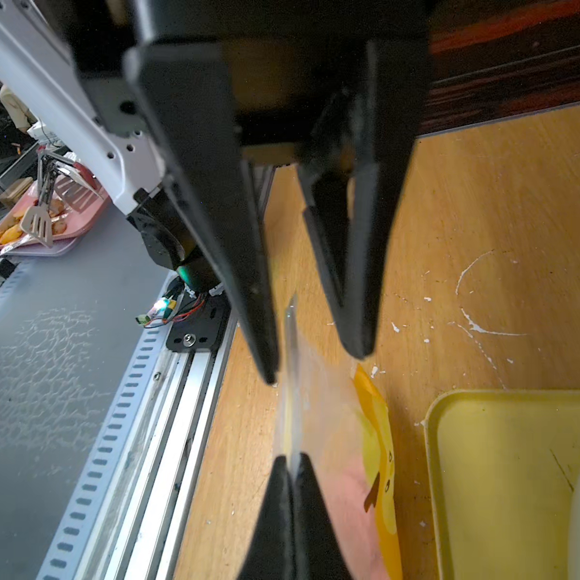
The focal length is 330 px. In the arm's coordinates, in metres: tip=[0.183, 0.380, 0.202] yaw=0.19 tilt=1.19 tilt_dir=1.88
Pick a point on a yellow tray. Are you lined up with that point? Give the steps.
Yellow tray: at (508, 442)
Going straight down, the gripper lands at: (356, 542)
Gap right in the picture ~ 0.119 m
Gap up in the picture ~ 0.054 m
Picture right, in the arm's axes = (cos(yaw), sin(yaw)) = (cos(0.19), sin(0.19)) = (0.982, 0.189)
Picture up, in the arm's axes = (-sin(yaw), cos(yaw)) = (-0.189, 0.982)
Move = gap right * picture right + gap up * picture up = 0.119 * (0.982, 0.189) + 0.054 * (-0.189, 0.982) = (0.107, 0.076) m
Target = tip + move = (0.183, 0.380) + (0.107, 0.076) = (0.290, 0.456) m
Distance to move = sqrt(0.107**2 + 0.076**2) = 0.131 m
Lined up (within 0.02 m)? 0.131 >= 0.02, so no
